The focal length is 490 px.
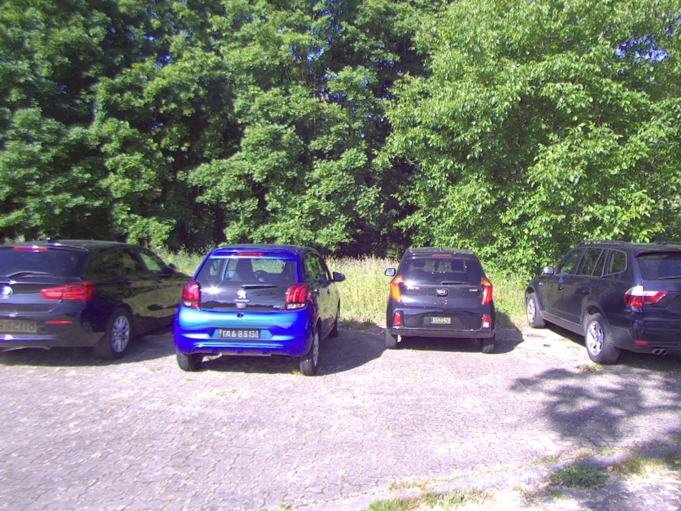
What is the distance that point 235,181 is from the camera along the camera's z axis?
62.5 feet

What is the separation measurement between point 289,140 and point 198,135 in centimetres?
478

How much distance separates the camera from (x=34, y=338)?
5809mm

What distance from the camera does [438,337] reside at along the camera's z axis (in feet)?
24.7

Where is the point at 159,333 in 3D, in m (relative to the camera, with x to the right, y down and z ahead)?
(-2.77, 1.15, 7.93)

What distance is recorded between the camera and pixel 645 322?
5798mm

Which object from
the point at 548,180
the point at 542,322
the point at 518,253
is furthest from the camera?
the point at 518,253

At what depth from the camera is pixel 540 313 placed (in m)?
8.94

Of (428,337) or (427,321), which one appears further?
(428,337)

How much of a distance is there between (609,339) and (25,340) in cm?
702

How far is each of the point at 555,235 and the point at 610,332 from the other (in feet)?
30.2

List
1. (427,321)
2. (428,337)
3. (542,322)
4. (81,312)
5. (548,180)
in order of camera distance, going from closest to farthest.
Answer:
1. (81,312)
2. (427,321)
3. (428,337)
4. (542,322)
5. (548,180)

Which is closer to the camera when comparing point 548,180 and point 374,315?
point 374,315

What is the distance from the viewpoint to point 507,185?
1450 centimetres

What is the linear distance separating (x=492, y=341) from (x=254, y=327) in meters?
3.81

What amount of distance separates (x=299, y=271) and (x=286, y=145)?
526 inches

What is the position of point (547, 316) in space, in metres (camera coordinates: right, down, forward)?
(3.68, 1.04, 8.45)

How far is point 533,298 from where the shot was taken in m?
9.21

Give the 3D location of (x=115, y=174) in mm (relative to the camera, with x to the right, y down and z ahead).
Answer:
(-8181, -2844, 18967)

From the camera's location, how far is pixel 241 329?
569 cm

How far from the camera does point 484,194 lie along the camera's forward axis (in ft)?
53.2

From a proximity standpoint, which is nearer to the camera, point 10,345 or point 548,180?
point 10,345

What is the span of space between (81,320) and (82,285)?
46 centimetres
